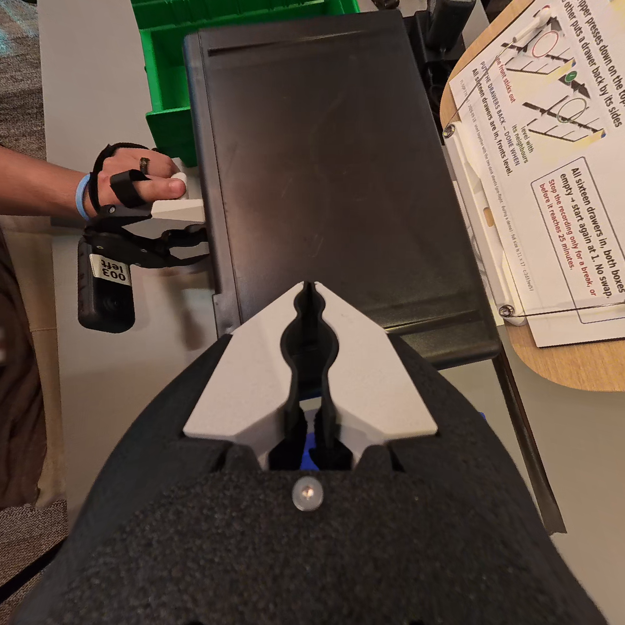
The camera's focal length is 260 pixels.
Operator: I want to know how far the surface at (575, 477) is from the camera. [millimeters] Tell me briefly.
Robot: Estimated at 338 millimetres.
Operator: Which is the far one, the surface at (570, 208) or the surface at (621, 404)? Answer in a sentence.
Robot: The surface at (621, 404) is deeper.
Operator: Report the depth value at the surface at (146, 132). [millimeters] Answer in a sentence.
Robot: The surface at (146, 132) sits about 413 millimetres away.
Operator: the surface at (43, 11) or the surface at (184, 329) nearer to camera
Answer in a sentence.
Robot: That would be the surface at (184, 329).
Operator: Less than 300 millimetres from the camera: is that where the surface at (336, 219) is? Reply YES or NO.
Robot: YES.
